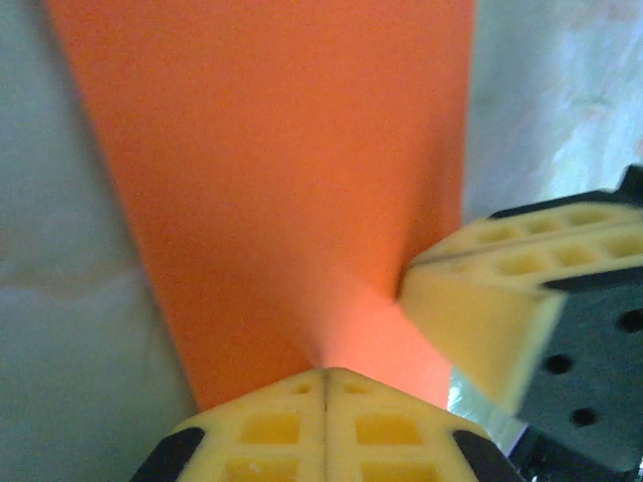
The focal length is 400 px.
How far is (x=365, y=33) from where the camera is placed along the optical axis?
0.077 meters

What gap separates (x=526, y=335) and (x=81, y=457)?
0.085 m

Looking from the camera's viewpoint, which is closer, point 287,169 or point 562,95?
point 287,169

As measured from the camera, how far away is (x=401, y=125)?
9.3 cm

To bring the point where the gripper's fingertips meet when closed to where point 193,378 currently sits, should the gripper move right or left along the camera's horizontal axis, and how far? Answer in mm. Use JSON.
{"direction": "left", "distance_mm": 24}

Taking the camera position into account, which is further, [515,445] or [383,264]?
[515,445]

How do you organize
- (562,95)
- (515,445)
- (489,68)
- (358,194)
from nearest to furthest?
(358,194), (489,68), (562,95), (515,445)

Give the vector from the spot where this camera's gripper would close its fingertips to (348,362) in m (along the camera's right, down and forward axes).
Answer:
(0.006, 0.003, 0.011)

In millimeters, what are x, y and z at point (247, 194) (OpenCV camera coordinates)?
(-13, -8, 68)

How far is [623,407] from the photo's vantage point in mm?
88

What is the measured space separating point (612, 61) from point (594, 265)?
18.1 centimetres

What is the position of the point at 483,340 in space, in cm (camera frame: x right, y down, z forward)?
(3.8, 2.4, 9.3)

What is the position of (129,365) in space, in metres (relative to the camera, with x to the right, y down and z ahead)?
(-0.030, 0.020, 0.062)

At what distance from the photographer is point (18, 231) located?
0.047 m

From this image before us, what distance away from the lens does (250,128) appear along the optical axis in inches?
2.55

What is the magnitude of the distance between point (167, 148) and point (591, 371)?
0.096 meters

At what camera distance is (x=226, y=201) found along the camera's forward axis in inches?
2.59

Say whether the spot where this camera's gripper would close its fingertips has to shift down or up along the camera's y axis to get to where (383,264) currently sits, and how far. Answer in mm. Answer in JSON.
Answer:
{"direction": "up", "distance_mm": 23}

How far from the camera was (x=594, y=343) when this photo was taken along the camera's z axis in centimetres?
8.2

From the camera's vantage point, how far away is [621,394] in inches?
3.41

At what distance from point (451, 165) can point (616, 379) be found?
66mm

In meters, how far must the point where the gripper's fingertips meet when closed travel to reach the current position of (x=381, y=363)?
0.031

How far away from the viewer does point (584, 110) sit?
7.75 inches

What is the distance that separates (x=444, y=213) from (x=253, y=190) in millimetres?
73

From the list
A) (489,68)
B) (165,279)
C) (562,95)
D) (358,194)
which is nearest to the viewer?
(165,279)

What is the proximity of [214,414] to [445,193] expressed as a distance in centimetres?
8.7

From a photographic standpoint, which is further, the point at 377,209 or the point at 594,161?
the point at 594,161
